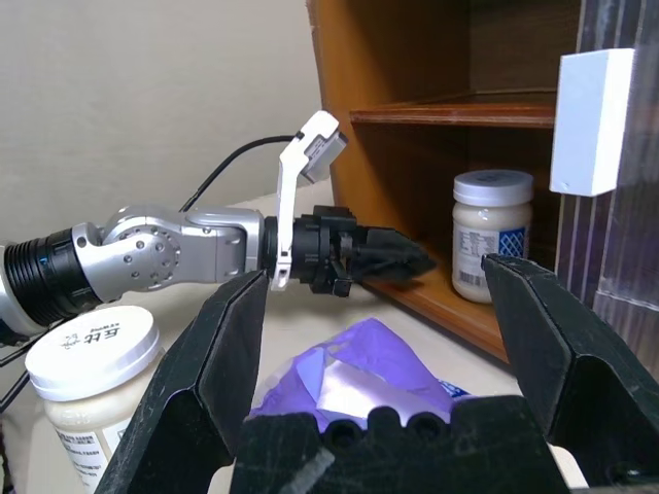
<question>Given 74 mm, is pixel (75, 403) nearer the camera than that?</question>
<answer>no</answer>
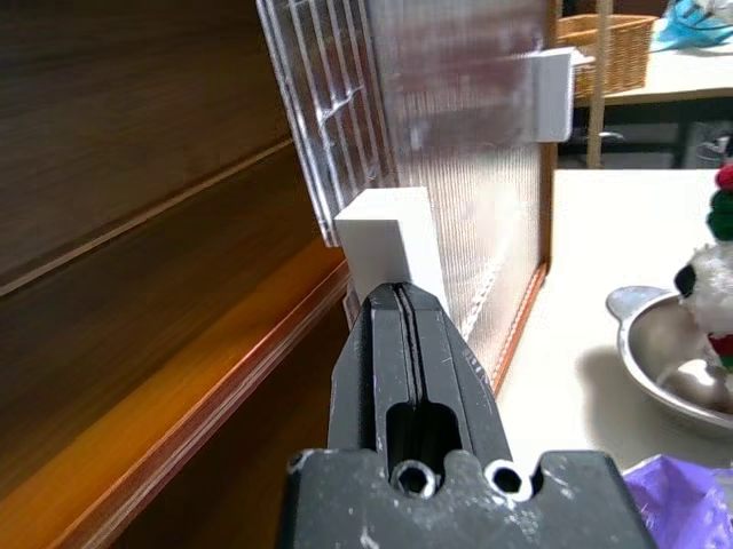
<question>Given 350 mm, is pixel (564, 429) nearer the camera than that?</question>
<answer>yes</answer>
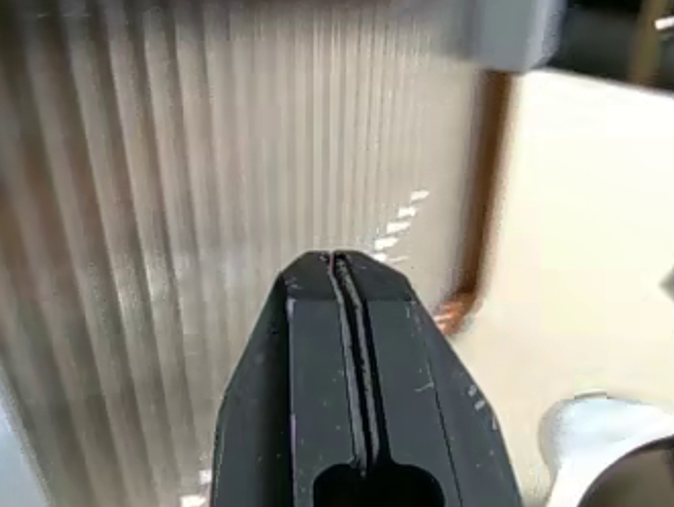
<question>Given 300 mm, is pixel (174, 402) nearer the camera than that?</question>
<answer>yes</answer>
